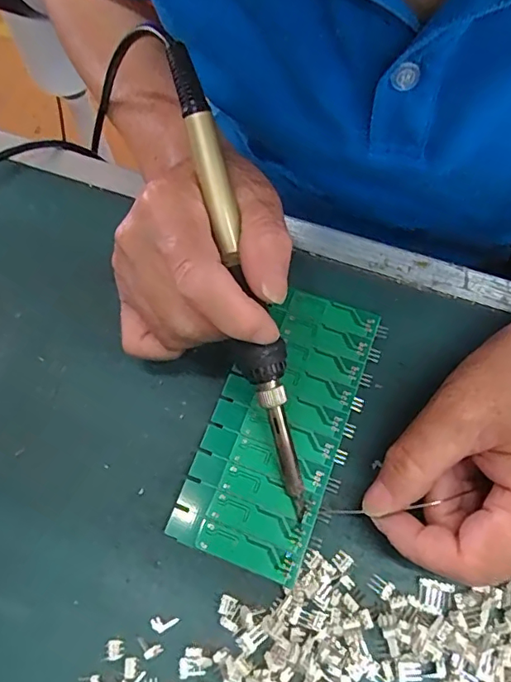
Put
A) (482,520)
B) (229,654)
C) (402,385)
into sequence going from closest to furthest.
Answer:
(482,520) → (229,654) → (402,385)

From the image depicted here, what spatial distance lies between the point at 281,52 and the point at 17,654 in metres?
0.306

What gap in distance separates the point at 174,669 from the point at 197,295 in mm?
162

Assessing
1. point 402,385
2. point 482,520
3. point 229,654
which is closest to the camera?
point 482,520

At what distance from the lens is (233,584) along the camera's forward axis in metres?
0.245

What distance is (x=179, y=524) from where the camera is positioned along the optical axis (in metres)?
0.247

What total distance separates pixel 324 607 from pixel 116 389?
0.149 meters

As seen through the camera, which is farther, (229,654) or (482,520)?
(229,654)

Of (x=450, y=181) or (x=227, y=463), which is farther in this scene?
(x=450, y=181)

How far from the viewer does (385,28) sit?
0.231 m

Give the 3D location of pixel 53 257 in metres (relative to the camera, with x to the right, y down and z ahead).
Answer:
(-0.119, -0.049, 0.315)

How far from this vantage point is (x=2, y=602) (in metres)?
0.249

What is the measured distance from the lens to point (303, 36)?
0.249 m

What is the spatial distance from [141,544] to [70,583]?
0.037m

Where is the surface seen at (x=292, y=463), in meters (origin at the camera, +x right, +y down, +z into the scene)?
(0.017, 0.055, 0.240)

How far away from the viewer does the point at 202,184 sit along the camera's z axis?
0.227m

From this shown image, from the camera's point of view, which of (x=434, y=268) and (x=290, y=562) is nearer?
(x=290, y=562)

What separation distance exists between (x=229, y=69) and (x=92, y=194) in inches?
4.47

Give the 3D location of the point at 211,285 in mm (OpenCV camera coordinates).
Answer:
(-17, -21, 204)

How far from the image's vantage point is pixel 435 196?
1.019 feet

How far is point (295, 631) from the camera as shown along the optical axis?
9.13 inches

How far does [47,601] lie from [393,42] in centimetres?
29.7

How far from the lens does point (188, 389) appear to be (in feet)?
0.926
